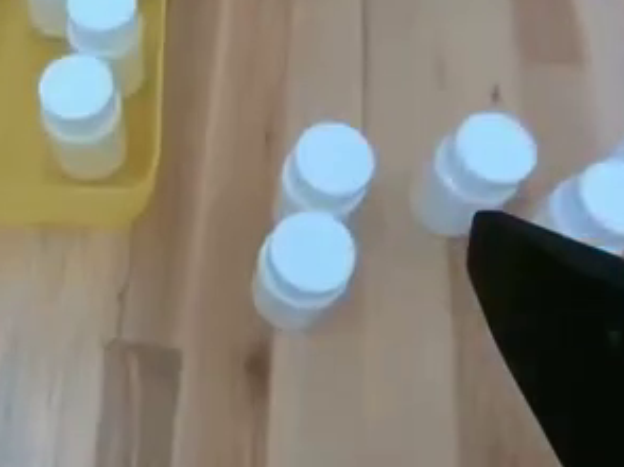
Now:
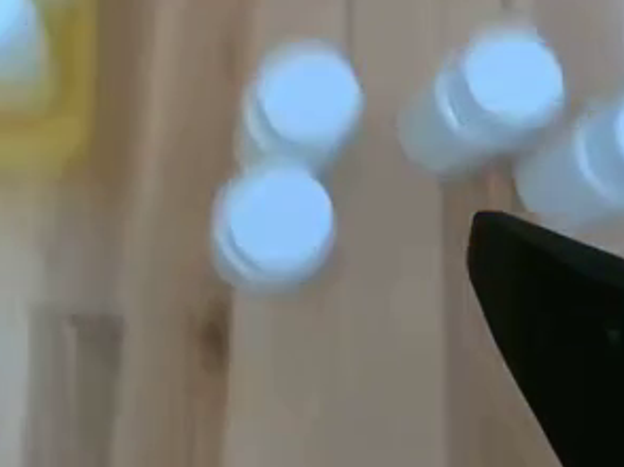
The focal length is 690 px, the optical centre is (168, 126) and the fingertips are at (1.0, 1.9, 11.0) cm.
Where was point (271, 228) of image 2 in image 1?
[307, 257]
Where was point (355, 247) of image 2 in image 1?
[375, 292]
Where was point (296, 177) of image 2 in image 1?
[325, 219]
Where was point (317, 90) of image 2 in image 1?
[342, 151]
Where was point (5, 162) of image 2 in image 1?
[84, 220]
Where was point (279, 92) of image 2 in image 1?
[310, 153]
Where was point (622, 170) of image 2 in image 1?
[589, 224]
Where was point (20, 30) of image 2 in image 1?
[106, 105]
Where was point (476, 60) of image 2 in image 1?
[467, 134]
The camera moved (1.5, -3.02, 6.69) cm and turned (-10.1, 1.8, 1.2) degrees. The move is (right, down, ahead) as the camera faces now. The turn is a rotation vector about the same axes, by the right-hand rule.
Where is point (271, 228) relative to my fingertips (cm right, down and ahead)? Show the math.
In image 1: (307, 257)
Lens distortion: small
Without the rotation = (307, 257) rotated by (10.1, -1.8, -1.2) degrees = (284, 131)
Disparity in y = 131 - 228 = -97 px
Pixels from centre = 131 - 126 = 5 px
Depth = (focal length × move down - pixels from centre × move ahead) / disparity = (690 × (-3.02) - 5 × 6.69) / (-97) = (-2083.8 - 33.45) / (-97) = -2117.25 / (-97) = 21.8 cm
Right of the camera = (x - centre x) × depth / focal length = (271 - 168) × 21.8 / 690 = 3.3 cm
Down from the camera = (y - centre y) × depth / focal length = (228 - 126) × 21.8 / 690 = 3.2 cm
Offset = (right, down, depth) - fingertips = (3.3, 3.2, 21.8) - (1.0, 1.9, 11.0) = (2.3, 1.3, 10.8) cm
Between the fingers? no
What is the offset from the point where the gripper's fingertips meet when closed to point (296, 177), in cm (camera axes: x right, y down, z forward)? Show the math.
In image 1: (325, 219)
Lens distortion: small
Without the rotation = (325, 219) rotated by (10.1, -1.8, -1.2) degrees = (302, 94)
Disparity in y = 94 - 177 = -83 px
Pixels from centre = 94 - 126 = -32 px
Depth = (focal length × move down - pixels from centre × move ahead) / disparity = (690 × (-3.02) - (-32) × 6.69) / (-83) = (-2083.8 - (-214.08)) / (-83) = -1869.72 / (-83) = 22.5 cm
Right of the camera = (x - centre x) × depth / focal length = (296 - 168) × 22.5 / 690 = 4.2 cm
Down from the camera = (y - centre y) × depth / focal length = (177 - 126) × 22.5 / 690 = 1.7 cm
Offset = (right, down, depth) - fingertips = (4.2, 1.7, 22.5) - (1.0, 1.9, 11.0) = (3.2, -0.2, 11.5) cm
Between the fingers? no
